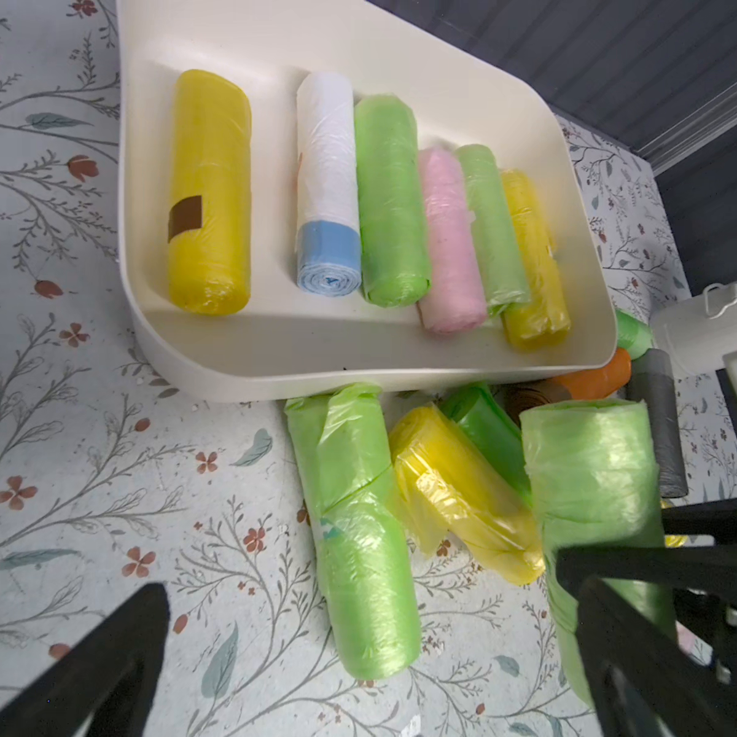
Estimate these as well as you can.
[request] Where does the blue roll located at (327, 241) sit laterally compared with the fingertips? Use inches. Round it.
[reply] 1in left.
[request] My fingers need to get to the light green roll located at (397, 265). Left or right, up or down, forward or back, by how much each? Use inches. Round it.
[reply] 1in right / 1in up / 9in forward.
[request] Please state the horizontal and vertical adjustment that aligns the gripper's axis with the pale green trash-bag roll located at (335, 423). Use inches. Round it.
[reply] 1in left / 2in down.
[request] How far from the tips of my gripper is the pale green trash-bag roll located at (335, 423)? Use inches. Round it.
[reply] 6in.
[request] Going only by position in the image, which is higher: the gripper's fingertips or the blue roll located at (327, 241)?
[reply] The blue roll located at (327, 241).
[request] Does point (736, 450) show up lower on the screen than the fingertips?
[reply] No.
